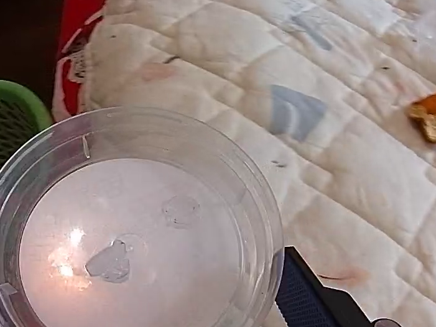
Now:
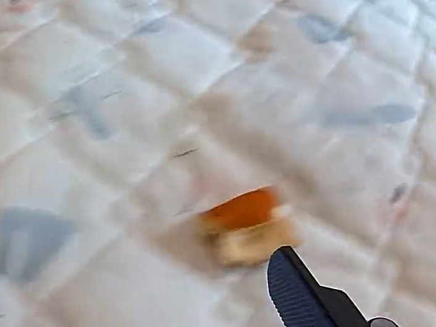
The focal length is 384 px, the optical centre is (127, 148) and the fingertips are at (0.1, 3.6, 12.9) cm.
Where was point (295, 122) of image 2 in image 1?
out of view
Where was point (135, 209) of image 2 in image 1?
[363, 99]
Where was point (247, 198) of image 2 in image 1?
[435, 96]
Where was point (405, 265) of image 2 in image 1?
out of view
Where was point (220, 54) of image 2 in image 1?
[387, 9]
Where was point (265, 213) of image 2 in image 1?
out of view
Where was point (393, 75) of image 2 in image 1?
out of view
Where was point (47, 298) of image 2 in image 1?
[320, 153]
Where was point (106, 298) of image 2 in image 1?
[362, 155]
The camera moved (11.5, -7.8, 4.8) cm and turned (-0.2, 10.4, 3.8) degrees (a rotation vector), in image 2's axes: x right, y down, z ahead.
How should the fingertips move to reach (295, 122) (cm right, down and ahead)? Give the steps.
In image 1: out of view, so can't triangulate
Depth: about 23.5 cm
Right of the camera: about 11.1 cm
Down from the camera: about -1.7 cm
Offset = (right, down, depth) - fingertips = (11.1, -1.7, 23.5) - (0.1, 3.6, 12.9) = (11.0, -5.3, 10.6) cm
Between the fingers? no
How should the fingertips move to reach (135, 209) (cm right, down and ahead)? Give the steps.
In image 1: (363, 99)
Lens distortion: too large to triangulate
Depth: about 20.8 cm
Right of the camera = (x - centre x) * depth / focal length = (135 - 127) * 20.8 / 384 = 0.4 cm
Down from the camera = (y - centre y) * depth / focal length = (209 - 148) * 20.8 / 384 = 3.3 cm
Offset = (right, down, depth) - fingertips = (0.4, 3.3, 20.8) - (0.1, 3.6, 12.9) = (0.3, -0.3, 7.9) cm
Between the fingers? no
